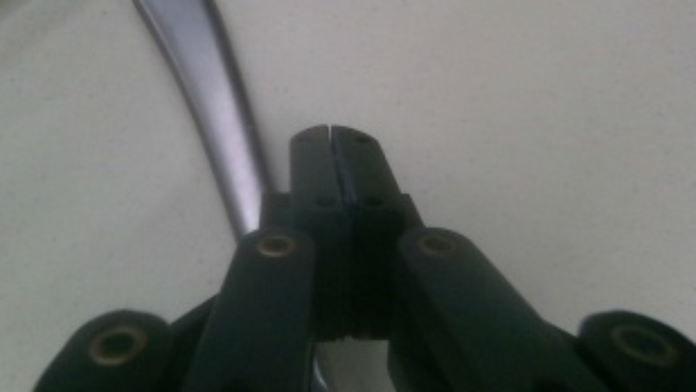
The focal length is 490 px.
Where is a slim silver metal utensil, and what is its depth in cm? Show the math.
Pixel: (174, 1)
Endpoints: (187, 101), (240, 78)
Apparent span = √((240 − 187)² + (101 − 78)²) = 58 px
Real span ≈ 1.4 cm
Distance = focal length × real span / apparent span = 490 × 1.4 / 58 = 11.8 cm
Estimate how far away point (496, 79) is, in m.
0.122
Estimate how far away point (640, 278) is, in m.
0.109
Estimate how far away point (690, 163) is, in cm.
11.8
